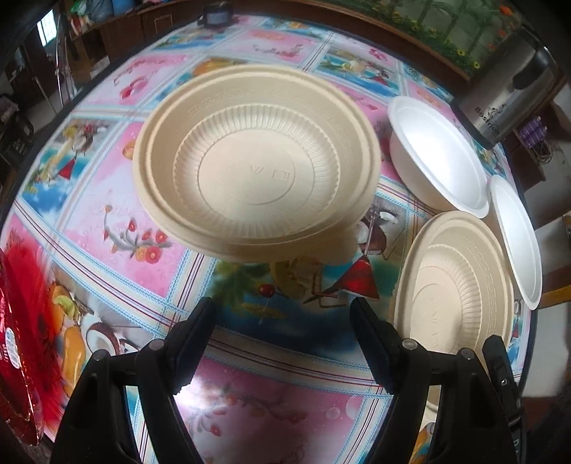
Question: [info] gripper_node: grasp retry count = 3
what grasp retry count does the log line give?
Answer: 3 retries

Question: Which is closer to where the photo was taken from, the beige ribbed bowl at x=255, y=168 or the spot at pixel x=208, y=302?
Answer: spot at pixel x=208, y=302

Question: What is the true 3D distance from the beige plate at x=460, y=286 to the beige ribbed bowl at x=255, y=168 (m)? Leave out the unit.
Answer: 0.196

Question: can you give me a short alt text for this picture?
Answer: A black gripper reaches over a colourful patterned tablecloth with beige and white bowls on it.

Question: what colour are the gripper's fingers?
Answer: black

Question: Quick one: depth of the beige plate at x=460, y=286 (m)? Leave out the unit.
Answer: 0.141

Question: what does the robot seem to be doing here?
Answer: handling or sorting bowls

